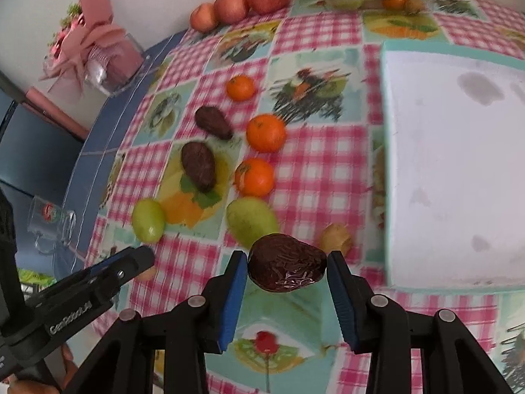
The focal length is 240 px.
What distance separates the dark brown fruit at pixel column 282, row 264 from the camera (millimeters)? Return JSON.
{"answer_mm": 115}
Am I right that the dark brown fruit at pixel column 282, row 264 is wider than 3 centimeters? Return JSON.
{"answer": true}
